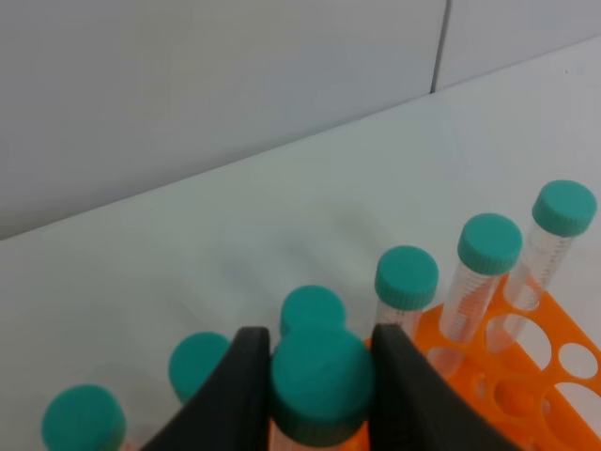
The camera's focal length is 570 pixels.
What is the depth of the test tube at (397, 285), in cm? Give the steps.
Real size ≈ 2.0 cm
Edge pixels: (375, 275), (430, 300)
Size in pixels = sqrt((430 - 375)^2 + (300 - 275)^2) = 60 px
Depth = focal length * real size / size in pixels = 570 * 2.0 / 60 = 19.0 cm
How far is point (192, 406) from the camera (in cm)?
8.9
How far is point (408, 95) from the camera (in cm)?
46.0
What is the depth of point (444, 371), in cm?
26.9
